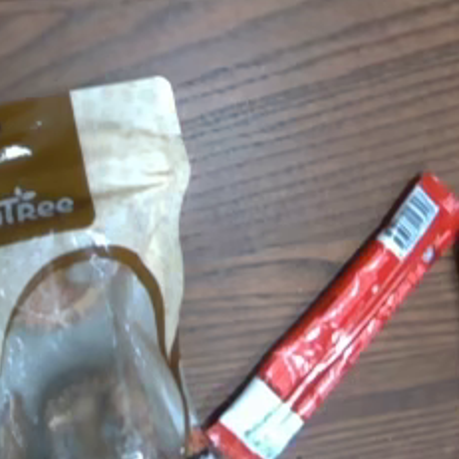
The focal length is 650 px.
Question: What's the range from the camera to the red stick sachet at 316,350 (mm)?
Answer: approx. 287mm

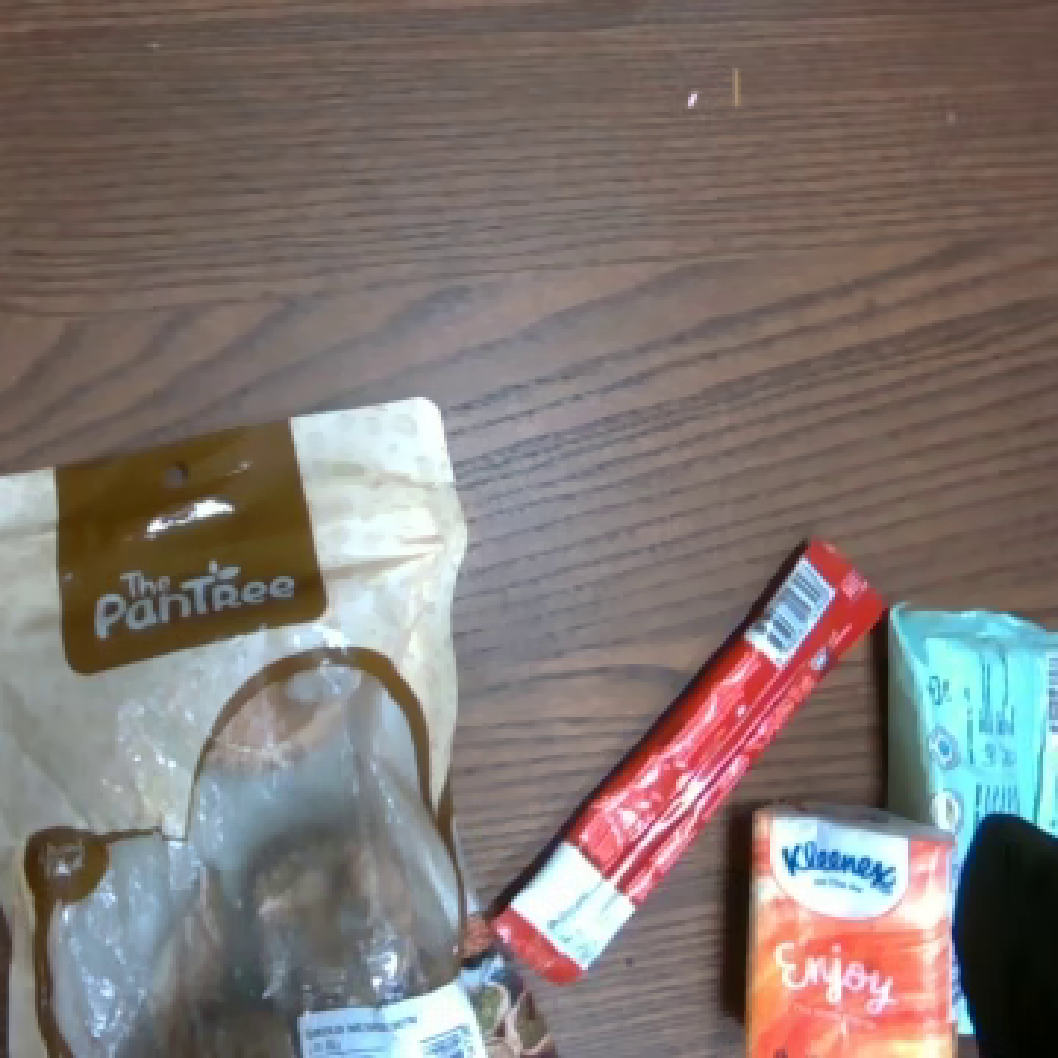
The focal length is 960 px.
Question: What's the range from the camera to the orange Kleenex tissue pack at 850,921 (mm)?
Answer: approx. 267mm

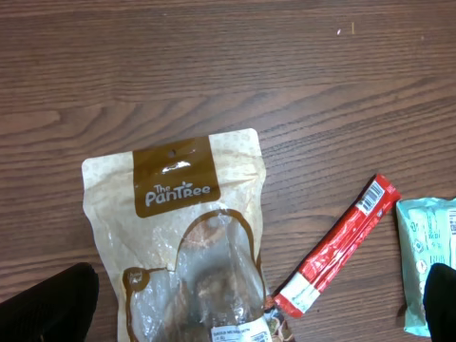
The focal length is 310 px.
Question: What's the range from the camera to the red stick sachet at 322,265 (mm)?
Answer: approx. 286mm

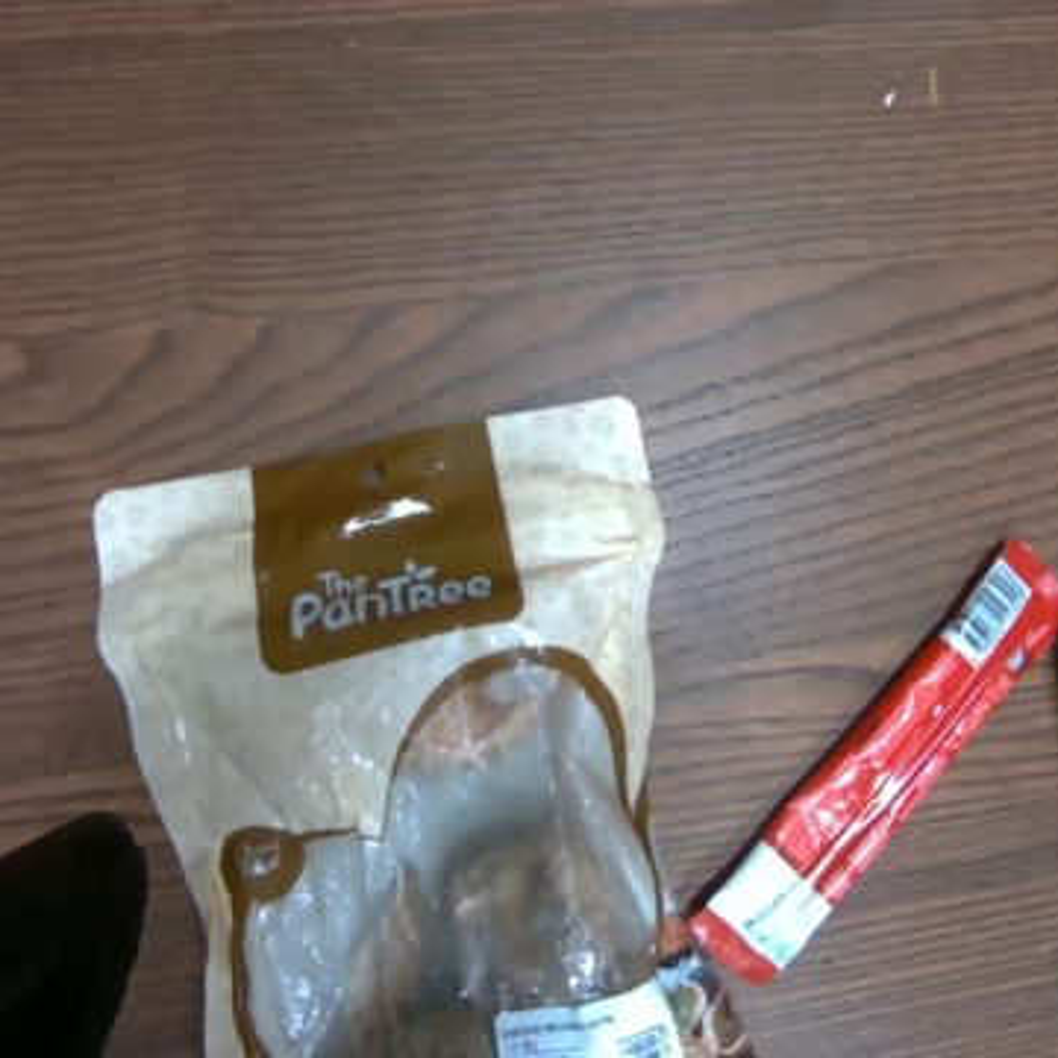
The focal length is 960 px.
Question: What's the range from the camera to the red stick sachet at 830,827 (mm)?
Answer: approx. 286mm

